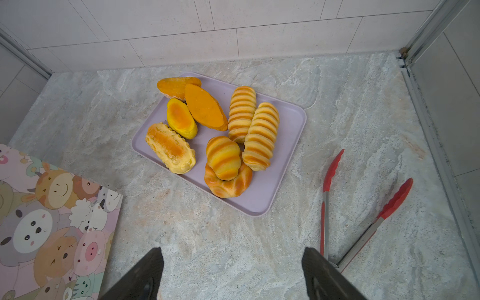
would the fake bread located at (223, 158) be more than 20 cm across
Format: JSON
Answer:
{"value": false}
